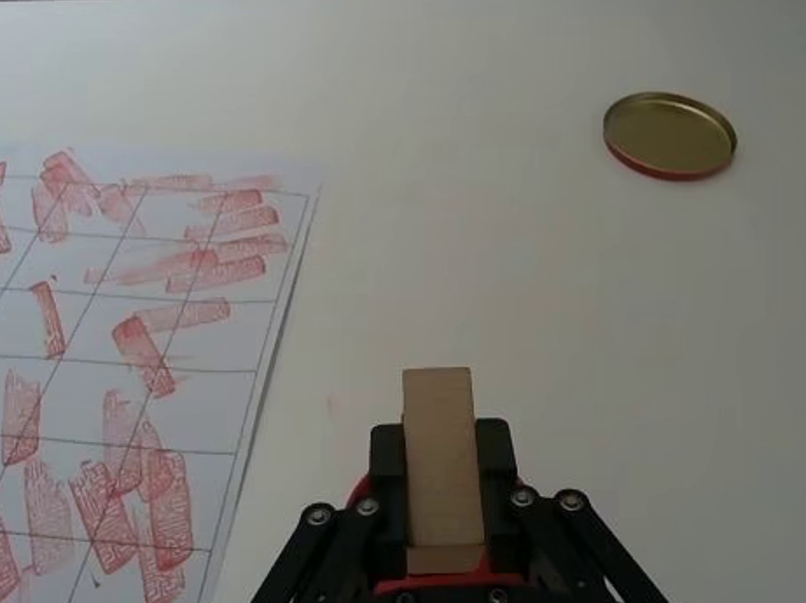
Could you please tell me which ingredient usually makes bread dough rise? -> Yeast
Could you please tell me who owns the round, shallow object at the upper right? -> I'm sorry, but the photo doesn't show who owns it.
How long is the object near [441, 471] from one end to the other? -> about 4.7 centimeters
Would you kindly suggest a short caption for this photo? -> Gripper holding a block near red-marked paper
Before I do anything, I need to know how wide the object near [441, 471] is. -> about 1.7 centimeters
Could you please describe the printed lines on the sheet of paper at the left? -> The paper is printed with a grid of thin, dark lines.
